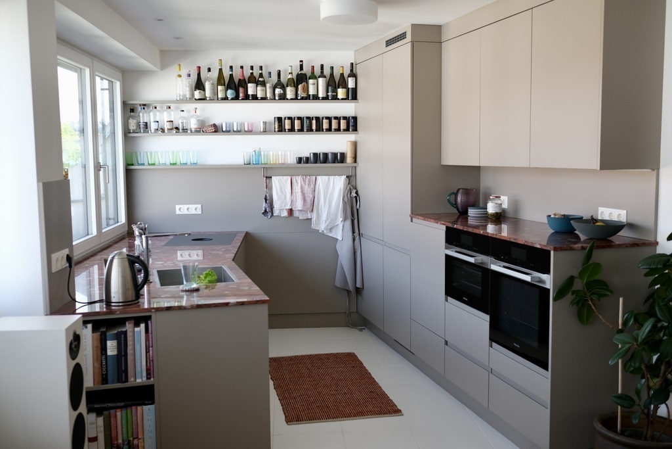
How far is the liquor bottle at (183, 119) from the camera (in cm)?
582.6
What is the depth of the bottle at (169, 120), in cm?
574.8
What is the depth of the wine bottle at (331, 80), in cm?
589.4
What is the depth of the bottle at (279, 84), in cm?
582.1
